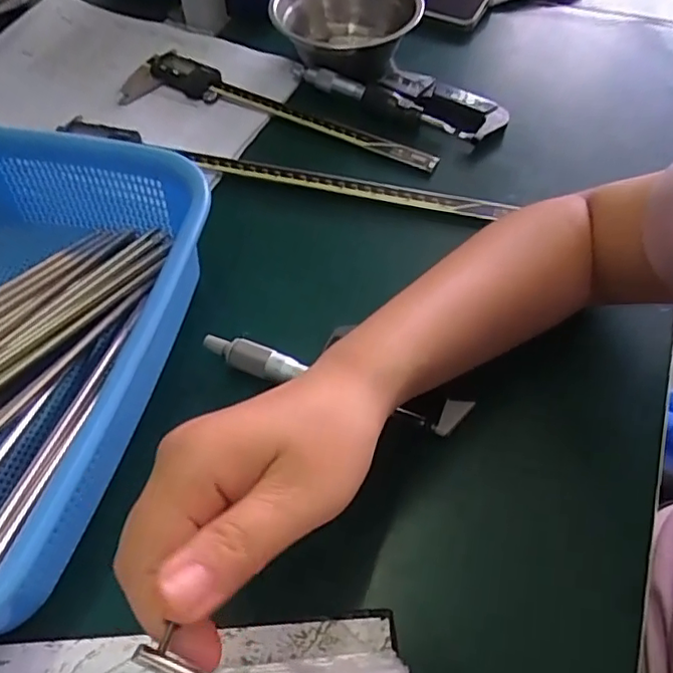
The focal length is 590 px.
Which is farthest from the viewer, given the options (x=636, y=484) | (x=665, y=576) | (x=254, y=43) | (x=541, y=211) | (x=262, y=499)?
(x=254, y=43)

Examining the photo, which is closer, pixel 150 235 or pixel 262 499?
pixel 262 499

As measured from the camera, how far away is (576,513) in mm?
401

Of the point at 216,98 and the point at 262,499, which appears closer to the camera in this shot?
the point at 262,499

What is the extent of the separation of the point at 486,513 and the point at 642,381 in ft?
0.448

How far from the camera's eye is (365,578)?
41.2cm

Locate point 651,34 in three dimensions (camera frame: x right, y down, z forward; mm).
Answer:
(285, -273, 530)

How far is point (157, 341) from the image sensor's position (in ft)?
1.188

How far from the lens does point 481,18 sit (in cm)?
55.0

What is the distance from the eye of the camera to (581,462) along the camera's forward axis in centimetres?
39.3

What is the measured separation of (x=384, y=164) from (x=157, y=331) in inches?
8.38

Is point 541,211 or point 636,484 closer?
point 541,211

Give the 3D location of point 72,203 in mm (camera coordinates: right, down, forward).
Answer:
(-179, -90, 398)

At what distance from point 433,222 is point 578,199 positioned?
0.116 m

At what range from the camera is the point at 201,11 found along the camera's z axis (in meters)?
0.528

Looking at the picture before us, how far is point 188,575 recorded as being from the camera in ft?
0.551

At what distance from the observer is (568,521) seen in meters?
0.403

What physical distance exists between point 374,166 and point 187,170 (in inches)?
5.99

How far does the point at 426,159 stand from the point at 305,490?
32.4 cm

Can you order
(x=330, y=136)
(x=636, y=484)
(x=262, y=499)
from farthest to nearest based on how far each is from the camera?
(x=330, y=136) → (x=636, y=484) → (x=262, y=499)

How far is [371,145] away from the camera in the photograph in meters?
0.458

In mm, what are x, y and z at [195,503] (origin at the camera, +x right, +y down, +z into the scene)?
(-45, 53, 186)

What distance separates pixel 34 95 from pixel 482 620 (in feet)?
1.826
